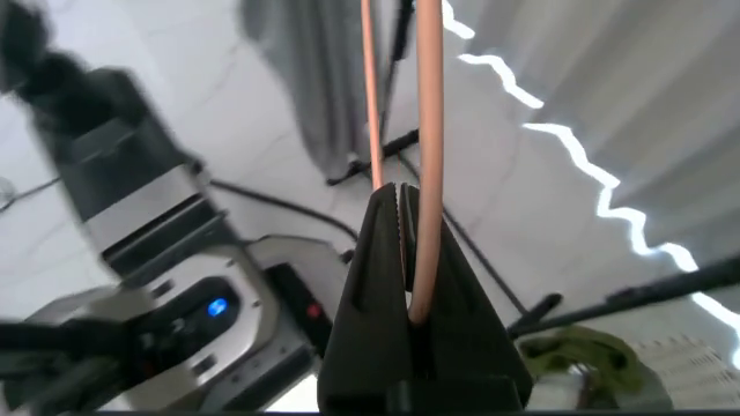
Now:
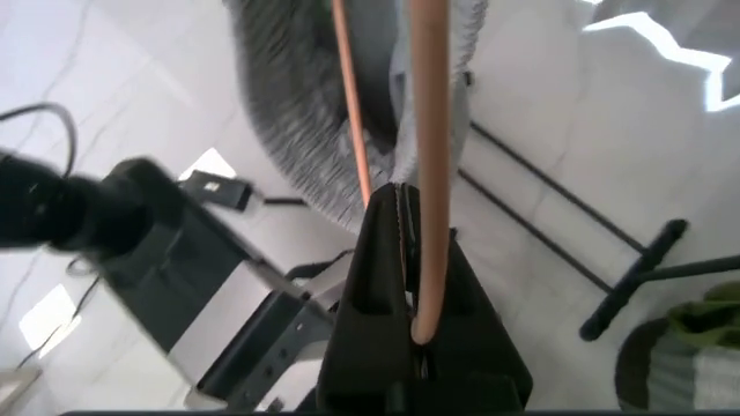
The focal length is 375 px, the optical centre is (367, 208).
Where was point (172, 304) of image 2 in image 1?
[103, 185]
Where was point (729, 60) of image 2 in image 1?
[618, 182]
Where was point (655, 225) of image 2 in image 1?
[538, 294]
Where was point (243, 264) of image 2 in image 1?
[179, 167]
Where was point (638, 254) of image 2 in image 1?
[520, 314]
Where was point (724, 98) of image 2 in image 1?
[610, 208]
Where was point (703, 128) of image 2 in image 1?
[591, 228]
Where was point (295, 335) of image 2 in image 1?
[201, 238]
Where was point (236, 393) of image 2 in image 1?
[133, 272]
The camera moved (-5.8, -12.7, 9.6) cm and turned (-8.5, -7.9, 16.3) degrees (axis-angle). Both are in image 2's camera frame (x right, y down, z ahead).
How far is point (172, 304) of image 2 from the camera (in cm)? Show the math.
Match in image 1: (103, 185)
Lens distortion: small
With the camera's turn undone = (103, 185) rotated by (8.5, 7.9, -16.3) degrees = (168, 196)
Shift in y = 196 - 304 = -108 px
Pixels from centre = 196 - 208 = -12 px
Depth = (focal length * move down - pixels from centre * move ahead) / shift = (375 * (-12.7) - (-12) * 9.6) / (-108) = (-4762.5 - (-115.2)) / (-108) = -4647.3 / (-108) = 43.0 cm
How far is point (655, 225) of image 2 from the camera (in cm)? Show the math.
Match in image 1: (538, 294)
Lens distortion: small
With the camera's turn undone = (538, 294) rotated by (8.5, 7.9, -16.3) degrees = (613, 180)
Shift in y = 180 - 225 = -45 px
Pixels from centre = 180 - 208 = -28 px
Depth = (focal length * move down - pixels from centre * move ahead) / shift = (375 * (-12.7) - (-28) * 9.6) / (-45) = (-4762.5 - (-268.8)) / (-45) = -4493.7 / (-45) = 99.9 cm
